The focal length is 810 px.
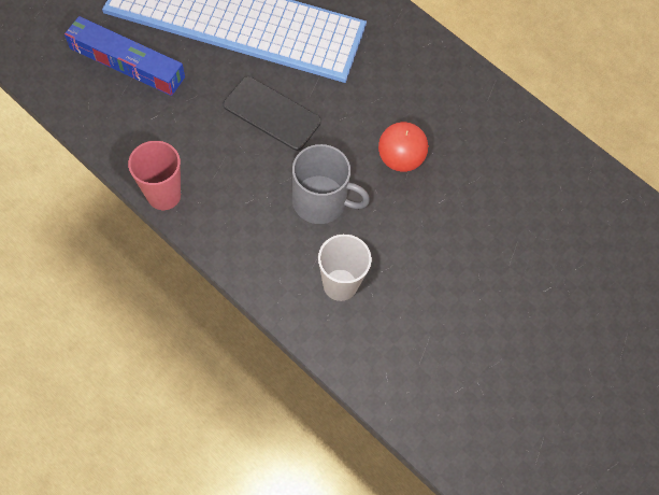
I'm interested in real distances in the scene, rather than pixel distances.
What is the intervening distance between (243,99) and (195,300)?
29.39 inches

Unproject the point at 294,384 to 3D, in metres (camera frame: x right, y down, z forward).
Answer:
(-0.082, 0.320, 1.895)

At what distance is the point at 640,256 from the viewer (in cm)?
127.5

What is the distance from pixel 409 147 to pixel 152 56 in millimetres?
448

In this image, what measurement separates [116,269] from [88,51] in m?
0.749

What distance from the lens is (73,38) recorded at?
1339 mm

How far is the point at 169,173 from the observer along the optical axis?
1261 millimetres

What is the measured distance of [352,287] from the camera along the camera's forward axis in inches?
45.45

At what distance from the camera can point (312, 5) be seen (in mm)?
1424

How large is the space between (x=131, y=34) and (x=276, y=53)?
0.822ft

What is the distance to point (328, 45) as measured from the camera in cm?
138.9

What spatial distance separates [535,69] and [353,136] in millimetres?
1152

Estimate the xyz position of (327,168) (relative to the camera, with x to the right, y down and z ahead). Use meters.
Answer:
(-0.003, -0.124, 1.273)

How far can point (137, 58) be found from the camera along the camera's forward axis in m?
1.329

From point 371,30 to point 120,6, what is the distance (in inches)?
16.98

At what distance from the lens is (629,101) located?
226.6 cm

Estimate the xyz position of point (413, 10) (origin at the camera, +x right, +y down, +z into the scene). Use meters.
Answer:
(0.151, -0.427, 1.450)

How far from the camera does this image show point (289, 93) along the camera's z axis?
1.365 m
